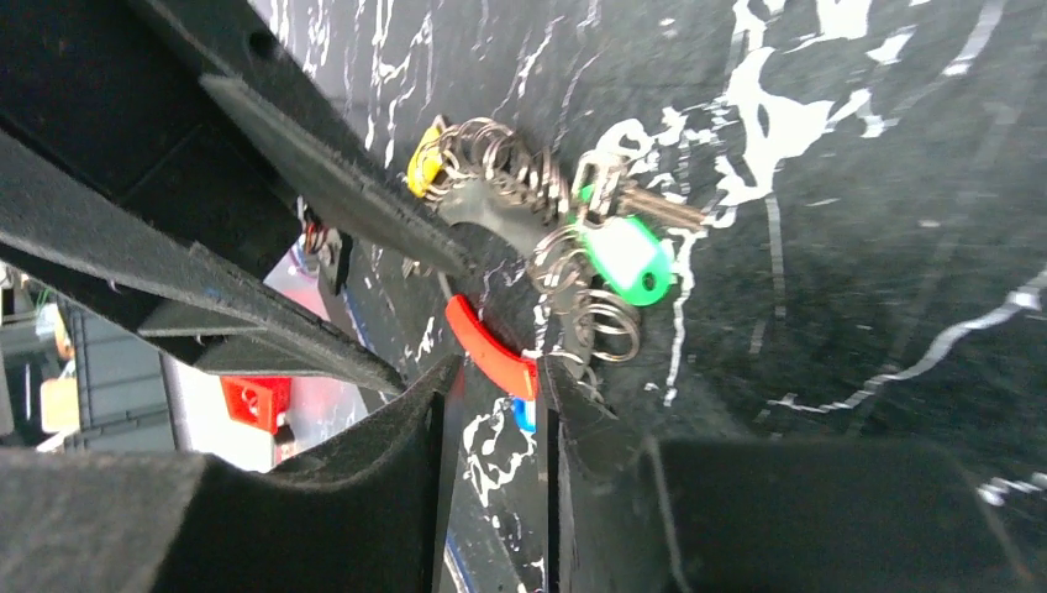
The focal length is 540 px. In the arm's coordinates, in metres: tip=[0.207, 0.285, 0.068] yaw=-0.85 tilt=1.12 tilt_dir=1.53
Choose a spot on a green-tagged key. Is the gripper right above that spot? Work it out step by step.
Green-tagged key: at (630, 258)
Where the gripper would land: (631, 335)
Gap right in the image ~ 0.000 m
Gap up in the image ~ 0.025 m
Image right, in the arm's axes = (cos(yaw), sin(yaw)) = (cos(-0.85), sin(-0.85)) = (0.660, -0.751)
Image up, in the arm's axes = (-sin(yaw), cos(yaw)) = (0.751, 0.660)
Move = gap right * image right + gap up * image up = 0.000 * (0.660, -0.751) + 0.025 * (0.751, 0.660) = (0.019, 0.017) m
Target = tip + move = (0.207, 0.285) + (0.019, 0.017) = (0.226, 0.302) m
Distance to move = sqrt(0.019**2 + 0.017**2) = 0.025 m
Lined up (within 0.02 m)? 0.025 >= 0.02, so no
